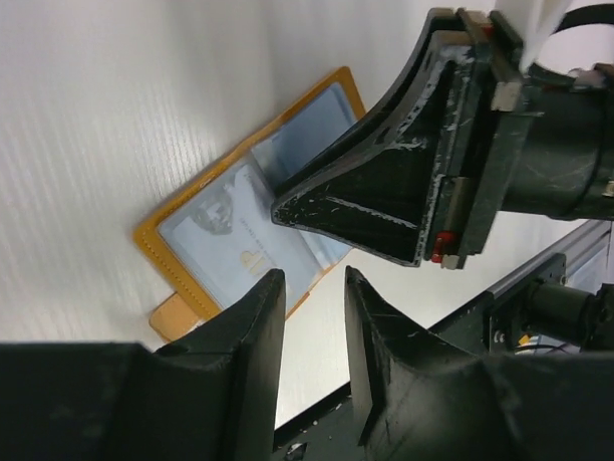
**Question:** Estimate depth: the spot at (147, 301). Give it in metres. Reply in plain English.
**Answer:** About 0.193 m from the camera.

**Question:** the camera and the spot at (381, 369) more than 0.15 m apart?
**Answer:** no

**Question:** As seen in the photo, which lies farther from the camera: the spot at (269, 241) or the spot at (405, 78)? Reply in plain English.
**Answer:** The spot at (269, 241) is farther.

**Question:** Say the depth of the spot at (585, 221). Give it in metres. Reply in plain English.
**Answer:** Around 0.582 m.

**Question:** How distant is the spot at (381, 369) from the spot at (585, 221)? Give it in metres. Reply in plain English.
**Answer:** Around 0.662 m.

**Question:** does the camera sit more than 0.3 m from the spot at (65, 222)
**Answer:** no

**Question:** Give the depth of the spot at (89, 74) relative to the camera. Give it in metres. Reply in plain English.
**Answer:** The spot at (89, 74) sits about 0.160 m away.

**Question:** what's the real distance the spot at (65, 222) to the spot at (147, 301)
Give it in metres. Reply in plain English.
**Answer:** approx 0.053 m

